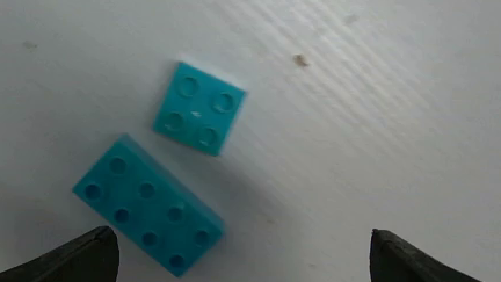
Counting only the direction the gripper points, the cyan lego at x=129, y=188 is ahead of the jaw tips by 4.3 centimetres.
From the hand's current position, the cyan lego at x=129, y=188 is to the left.
